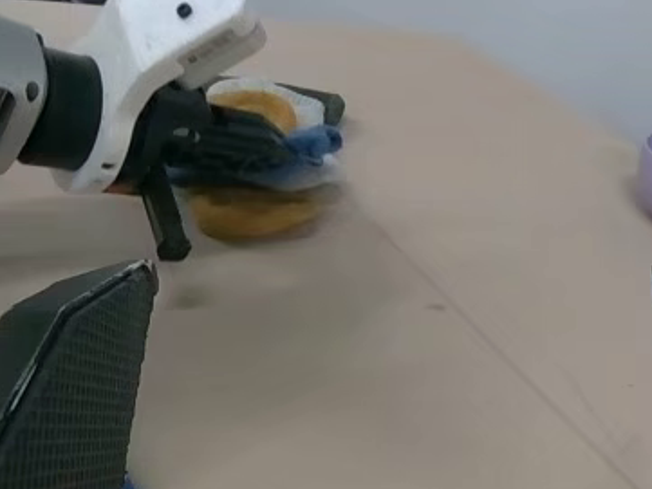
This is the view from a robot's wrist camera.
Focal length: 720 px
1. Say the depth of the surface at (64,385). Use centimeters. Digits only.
7.1
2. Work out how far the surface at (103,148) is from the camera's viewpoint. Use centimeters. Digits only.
27.3
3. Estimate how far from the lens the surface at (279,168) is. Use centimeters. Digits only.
38.5
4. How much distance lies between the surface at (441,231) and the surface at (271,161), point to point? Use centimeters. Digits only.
12.1
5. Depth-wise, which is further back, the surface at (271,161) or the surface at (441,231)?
surface at (441,231)
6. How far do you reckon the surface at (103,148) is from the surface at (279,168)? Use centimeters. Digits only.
12.7
